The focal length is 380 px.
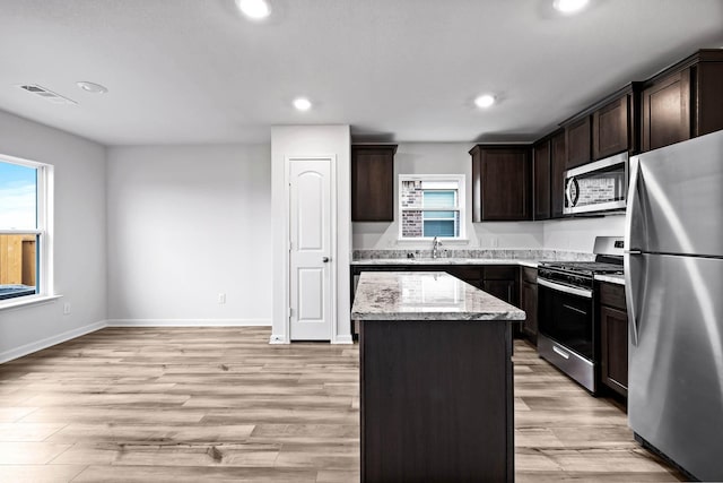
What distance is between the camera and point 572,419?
2545 millimetres

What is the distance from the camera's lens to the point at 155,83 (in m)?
3.09

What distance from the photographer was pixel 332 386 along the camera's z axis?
3.10 meters

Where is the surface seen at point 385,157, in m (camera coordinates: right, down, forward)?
(0.30, -1.03, 4.75)

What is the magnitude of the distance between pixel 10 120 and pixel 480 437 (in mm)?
5056

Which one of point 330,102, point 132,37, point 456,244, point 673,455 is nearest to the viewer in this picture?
point 673,455

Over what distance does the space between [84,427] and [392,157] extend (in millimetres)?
3850

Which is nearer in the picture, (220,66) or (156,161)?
(220,66)

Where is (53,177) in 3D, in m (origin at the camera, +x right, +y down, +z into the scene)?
(-3.51, -0.74, 4.38)

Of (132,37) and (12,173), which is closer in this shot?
(132,37)

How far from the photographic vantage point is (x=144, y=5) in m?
2.05

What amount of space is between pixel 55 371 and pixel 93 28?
9.72ft

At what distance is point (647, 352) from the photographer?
2.10 meters

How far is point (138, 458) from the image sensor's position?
211 centimetres

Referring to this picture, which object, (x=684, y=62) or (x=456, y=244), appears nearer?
(x=684, y=62)

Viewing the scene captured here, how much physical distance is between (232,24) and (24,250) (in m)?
3.76

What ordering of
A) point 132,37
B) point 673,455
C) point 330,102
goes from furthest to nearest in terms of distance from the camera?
point 330,102 > point 132,37 > point 673,455

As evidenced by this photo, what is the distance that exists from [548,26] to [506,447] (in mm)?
2283

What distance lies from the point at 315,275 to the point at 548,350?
2483 mm

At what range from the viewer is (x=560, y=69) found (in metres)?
2.88

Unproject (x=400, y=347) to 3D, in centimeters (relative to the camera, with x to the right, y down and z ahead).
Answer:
(16, 44, 159)

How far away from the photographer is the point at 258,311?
17.3ft

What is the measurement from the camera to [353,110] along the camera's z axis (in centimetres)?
379
